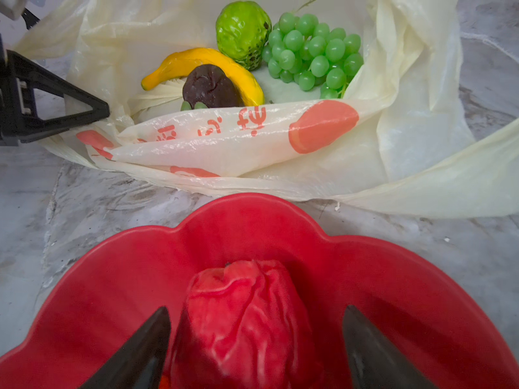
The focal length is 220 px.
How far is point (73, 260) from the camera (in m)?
0.189
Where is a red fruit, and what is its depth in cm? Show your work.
Position in the image: (240, 296)
Edges: (179, 324), (310, 324)
Size in pixels = 310 - 179 = 131 px
Actual size ≈ 5.3 cm
Distance = focal length × actual size / size in pixels = 220 × 5.3 / 131 = 8.9 cm
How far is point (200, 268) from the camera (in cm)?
13.9
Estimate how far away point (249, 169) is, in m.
0.170
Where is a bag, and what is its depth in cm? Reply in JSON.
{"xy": [404, 101], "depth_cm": 13.7}
